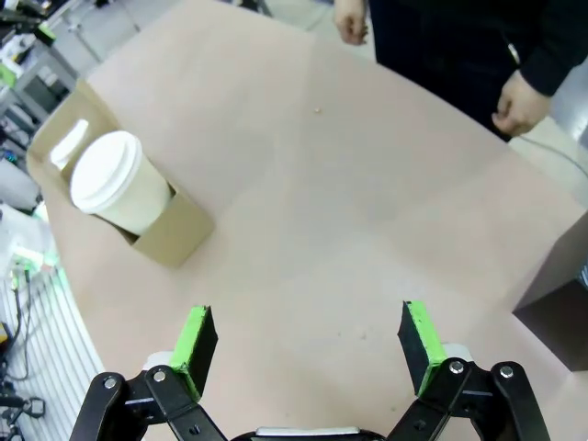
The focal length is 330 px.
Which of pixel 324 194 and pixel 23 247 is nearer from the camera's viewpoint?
pixel 324 194

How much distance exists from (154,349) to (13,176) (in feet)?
7.145

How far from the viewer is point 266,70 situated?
0.527 m

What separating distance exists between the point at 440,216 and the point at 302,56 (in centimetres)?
35.7

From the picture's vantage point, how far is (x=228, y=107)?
1.678 ft

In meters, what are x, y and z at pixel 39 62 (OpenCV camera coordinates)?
(-1.491, -0.979, 1.372)

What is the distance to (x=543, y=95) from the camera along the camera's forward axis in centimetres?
31.9

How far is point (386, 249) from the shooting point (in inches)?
14.27

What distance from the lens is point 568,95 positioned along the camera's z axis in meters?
1.286

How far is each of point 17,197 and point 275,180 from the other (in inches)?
89.73

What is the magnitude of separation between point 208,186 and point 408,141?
0.278m

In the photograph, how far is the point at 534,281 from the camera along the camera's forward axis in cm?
29.6

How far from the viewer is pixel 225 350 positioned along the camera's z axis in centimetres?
36.1

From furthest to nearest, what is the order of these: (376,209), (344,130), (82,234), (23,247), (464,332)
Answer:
(23,247)
(82,234)
(344,130)
(376,209)
(464,332)

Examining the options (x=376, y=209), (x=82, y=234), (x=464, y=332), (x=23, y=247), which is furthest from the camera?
(x=23, y=247)

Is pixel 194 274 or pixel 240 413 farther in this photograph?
pixel 194 274

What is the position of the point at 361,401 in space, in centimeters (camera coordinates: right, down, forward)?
(6.9, 17.6, 30.6)

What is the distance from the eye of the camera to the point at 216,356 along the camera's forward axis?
0.361m

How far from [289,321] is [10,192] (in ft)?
7.680

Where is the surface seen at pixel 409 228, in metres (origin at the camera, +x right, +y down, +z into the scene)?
(0.131, 0.000, 0.365)

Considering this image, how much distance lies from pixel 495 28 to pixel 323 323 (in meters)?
0.466

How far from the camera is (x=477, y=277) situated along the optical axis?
0.324m

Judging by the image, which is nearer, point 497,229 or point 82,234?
point 497,229
